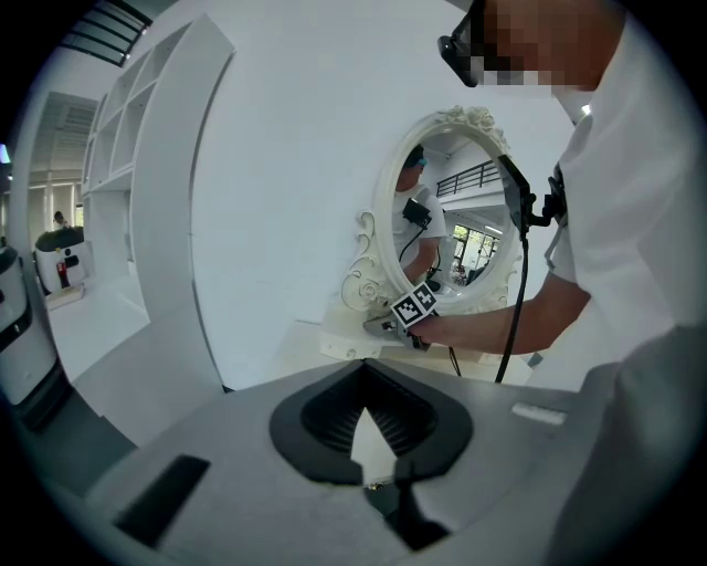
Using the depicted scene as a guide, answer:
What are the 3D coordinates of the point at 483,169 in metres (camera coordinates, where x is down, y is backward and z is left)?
(-0.346, -0.377, -0.388)

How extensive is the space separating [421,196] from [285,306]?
1.878ft

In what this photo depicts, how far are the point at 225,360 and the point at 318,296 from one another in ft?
2.23

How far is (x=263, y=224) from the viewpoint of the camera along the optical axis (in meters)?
0.48

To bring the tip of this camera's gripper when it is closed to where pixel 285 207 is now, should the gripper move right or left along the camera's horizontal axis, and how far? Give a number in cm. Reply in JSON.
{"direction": "left", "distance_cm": 22.5}

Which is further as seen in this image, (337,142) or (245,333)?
(245,333)

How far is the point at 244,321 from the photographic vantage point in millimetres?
609

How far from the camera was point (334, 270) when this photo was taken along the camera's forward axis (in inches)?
20.57

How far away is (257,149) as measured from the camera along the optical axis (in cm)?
40.1

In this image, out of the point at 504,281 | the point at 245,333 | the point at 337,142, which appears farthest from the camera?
the point at 245,333

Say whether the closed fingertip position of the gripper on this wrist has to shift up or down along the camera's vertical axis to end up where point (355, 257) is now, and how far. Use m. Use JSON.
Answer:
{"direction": "up", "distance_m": 0.128}

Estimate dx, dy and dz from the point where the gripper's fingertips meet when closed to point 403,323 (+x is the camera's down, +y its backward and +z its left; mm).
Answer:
(47, -285, -109)

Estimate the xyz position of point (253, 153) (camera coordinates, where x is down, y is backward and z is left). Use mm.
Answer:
(-417, -404, 330)

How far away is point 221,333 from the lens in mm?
639

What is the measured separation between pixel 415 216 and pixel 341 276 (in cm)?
28.2

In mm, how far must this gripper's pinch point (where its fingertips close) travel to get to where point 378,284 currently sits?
387

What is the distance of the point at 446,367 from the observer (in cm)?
48.0

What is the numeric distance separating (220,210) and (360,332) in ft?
2.09

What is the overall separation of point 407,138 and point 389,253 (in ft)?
1.06

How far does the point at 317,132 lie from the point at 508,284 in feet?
2.54

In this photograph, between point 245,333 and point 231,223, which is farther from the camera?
point 245,333

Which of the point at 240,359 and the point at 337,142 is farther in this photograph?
the point at 240,359

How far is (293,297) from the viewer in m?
0.57

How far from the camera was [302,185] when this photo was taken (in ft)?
1.44

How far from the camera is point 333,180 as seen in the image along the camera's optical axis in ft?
1.42

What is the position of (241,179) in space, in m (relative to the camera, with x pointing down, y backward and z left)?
(-0.341, -0.435, 0.380)

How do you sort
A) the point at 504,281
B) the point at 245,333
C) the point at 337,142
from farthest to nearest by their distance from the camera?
the point at 245,333 → the point at 504,281 → the point at 337,142
